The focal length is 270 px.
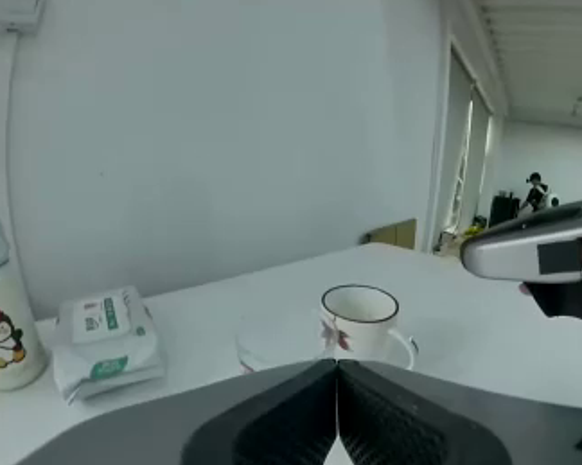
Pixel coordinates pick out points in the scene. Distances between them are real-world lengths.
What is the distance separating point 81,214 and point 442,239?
3.00 metres

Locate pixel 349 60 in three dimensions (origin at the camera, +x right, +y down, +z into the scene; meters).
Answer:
(0.189, -0.604, 0.835)

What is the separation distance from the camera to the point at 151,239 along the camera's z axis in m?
0.54

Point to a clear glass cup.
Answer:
(270,347)

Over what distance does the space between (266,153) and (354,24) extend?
620 mm

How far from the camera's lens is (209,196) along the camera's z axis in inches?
24.21

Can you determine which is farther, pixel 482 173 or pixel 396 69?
pixel 482 173

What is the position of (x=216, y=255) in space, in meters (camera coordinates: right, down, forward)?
(-0.182, 0.057, 0.657)

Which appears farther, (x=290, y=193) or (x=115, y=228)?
(x=290, y=193)

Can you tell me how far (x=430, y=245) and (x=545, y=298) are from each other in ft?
5.87

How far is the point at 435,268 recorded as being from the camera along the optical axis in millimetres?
618

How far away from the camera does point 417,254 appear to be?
72.6cm

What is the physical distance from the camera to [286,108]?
2.328ft

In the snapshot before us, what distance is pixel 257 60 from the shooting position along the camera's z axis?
61.3cm

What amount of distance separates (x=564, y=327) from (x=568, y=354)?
0.285 ft

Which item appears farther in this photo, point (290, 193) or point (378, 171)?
point (378, 171)

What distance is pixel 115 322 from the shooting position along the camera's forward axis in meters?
0.28

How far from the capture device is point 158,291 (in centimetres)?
56.8
